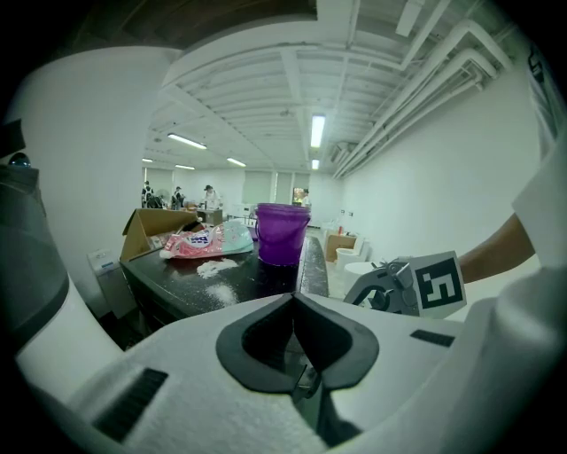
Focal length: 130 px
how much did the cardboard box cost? can't tell from the photo
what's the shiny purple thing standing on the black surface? it's a plastic bucket.
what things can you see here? there's a purple bucket, a pink and pale green bag, a cardboard box, a black table, a gripper, ceiling lights, pipes and some people in the back.
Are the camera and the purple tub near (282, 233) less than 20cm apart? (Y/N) N
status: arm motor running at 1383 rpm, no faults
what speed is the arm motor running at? the arm motor is running at 1383 rpm.
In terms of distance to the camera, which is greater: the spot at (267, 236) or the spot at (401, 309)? The spot at (267, 236)
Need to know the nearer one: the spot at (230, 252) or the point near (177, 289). The point near (177, 289)
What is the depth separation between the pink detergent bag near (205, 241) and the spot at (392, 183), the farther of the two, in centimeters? 154.0cm
